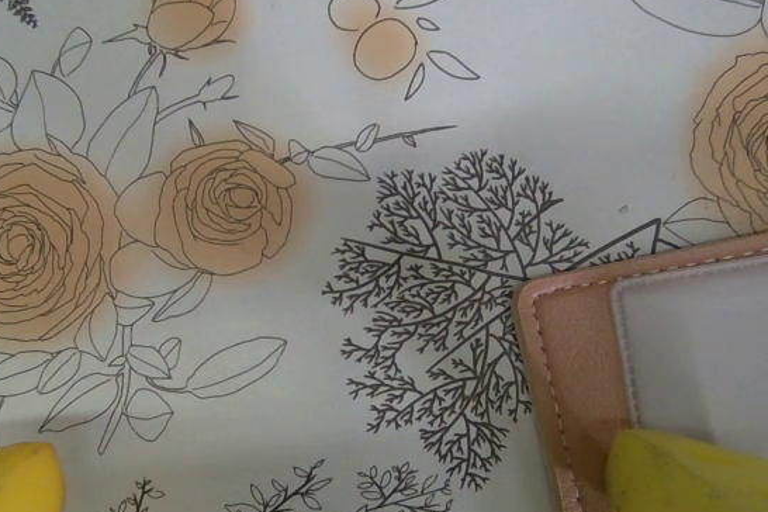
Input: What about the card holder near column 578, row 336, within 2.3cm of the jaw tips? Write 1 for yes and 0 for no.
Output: 0
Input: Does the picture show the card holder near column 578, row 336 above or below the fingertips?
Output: above
